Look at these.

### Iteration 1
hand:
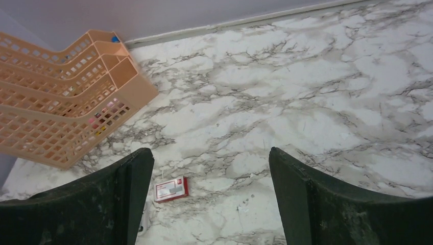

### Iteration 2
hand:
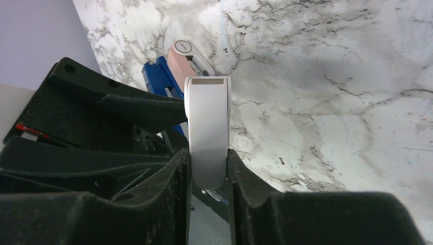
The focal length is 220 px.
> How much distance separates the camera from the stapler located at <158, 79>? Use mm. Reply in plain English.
Roughly 326 millimeters.
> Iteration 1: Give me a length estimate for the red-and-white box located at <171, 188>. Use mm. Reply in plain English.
It's about 70 millimeters long.
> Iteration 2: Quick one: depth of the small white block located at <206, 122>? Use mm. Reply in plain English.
That's 128 millimeters.
